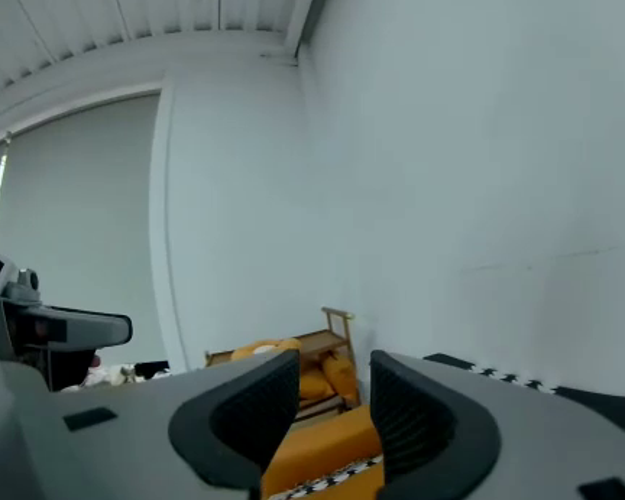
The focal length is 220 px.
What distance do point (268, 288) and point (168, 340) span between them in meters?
0.599

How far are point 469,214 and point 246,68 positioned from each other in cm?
176.2

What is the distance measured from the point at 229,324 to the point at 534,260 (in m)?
1.241

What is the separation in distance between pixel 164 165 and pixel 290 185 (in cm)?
75.3

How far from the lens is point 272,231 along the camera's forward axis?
4.015ft

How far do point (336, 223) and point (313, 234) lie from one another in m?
0.152

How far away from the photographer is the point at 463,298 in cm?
51.4

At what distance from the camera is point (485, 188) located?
1.378 feet

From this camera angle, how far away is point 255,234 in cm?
119.9

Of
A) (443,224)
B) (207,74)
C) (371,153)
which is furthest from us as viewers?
(207,74)

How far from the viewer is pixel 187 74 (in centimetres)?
122.2

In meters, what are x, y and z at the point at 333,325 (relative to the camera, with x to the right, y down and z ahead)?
(0.109, 0.414, 1.152)

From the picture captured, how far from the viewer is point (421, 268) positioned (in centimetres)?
66.8

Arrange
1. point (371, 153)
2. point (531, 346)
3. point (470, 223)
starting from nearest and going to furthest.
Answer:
point (531, 346) < point (470, 223) < point (371, 153)

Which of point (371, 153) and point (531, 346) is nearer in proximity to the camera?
point (531, 346)

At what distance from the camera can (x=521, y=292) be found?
354mm

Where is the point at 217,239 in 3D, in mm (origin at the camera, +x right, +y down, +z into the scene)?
(-509, -58, 1148)

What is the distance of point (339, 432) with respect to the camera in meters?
0.518

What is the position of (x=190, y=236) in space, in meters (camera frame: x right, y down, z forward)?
(-0.654, -0.073, 1.114)

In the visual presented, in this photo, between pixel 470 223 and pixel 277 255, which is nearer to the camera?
pixel 470 223

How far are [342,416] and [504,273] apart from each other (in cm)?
62.0

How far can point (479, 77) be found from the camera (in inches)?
14.00
